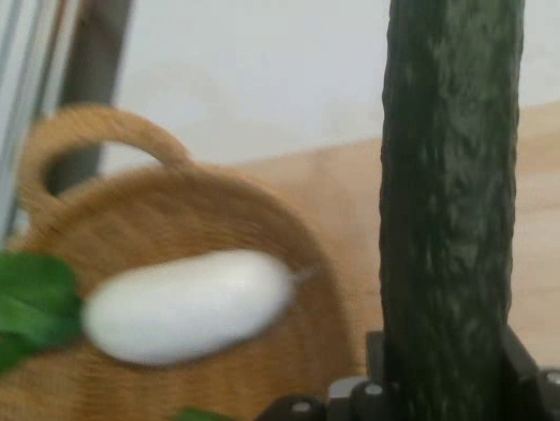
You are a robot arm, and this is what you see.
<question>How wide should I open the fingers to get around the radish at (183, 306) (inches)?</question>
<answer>2.4 in</answer>
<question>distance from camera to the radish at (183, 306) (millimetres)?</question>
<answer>The camera is 372 mm from the radish at (183, 306).</answer>
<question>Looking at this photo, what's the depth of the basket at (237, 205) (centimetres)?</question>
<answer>About 39.5 cm.</answer>
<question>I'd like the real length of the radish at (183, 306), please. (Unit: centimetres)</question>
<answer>Looks like 13.2 cm.</answer>
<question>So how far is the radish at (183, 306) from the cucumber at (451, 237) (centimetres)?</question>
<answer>Somewhere around 25.4 cm.</answer>
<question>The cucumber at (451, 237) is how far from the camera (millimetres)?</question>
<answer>I'd estimate 145 mm.</answer>
